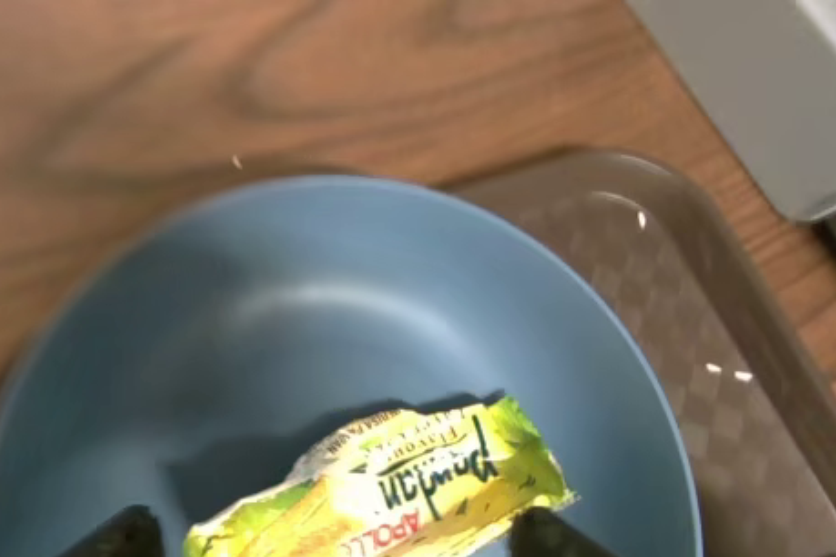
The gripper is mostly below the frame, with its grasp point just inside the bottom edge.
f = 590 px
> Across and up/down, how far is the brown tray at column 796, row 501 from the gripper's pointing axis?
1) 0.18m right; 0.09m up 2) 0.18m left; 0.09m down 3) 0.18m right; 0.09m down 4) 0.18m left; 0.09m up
3
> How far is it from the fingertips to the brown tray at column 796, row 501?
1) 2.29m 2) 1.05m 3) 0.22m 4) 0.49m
3
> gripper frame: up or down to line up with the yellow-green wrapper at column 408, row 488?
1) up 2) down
2
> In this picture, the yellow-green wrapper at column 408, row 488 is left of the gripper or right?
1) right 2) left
1
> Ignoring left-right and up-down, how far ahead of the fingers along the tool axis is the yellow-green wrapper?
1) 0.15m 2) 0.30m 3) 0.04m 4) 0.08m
4
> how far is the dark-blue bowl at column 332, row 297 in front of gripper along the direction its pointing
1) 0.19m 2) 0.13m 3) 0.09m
2
